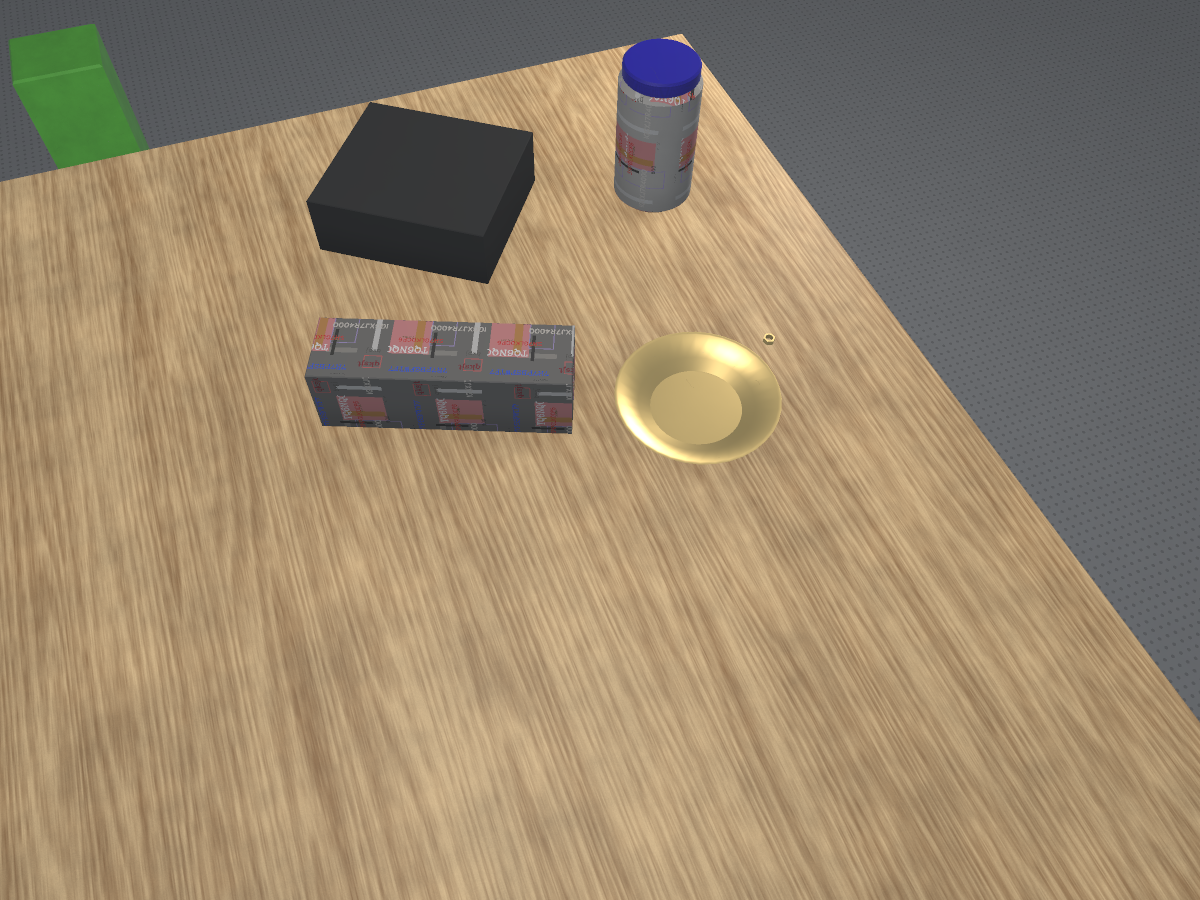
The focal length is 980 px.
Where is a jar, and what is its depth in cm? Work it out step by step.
Location: (657, 124)
Endpoints: (653, 212), (662, 39)
Span in the image = √((662 − 653)² + (212 − 39)²) = 173 px
Real span ≈ 16.0 cm
Distance = focal length × real span ÷ span in the image = 980 × 16.0 ÷ 173 = 90.6 cm
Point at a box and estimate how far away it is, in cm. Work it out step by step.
Location: (424, 192)
Endpoints: (326, 170), (520, 210)
Span in the image = √((520 − 326)² + (210 − 170)²) = 198 px
Real span ≈ 18.6 cm
Distance = focal length × real span ÷ span in the image = 980 × 18.6 ÷ 198 = 92.1 cm
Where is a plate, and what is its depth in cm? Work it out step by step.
Location: (698, 398)
Endpoints: (615, 398), (781, 398)
Span in the image = 781 − 615 = 166 px
Real span ≈ 14.2 cm
Distance = focal length × real span ÷ span in the image = 980 × 14.2 ÷ 166 = 83.8 cm
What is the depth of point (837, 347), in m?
0.895
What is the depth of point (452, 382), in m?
0.780
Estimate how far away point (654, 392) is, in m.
0.856
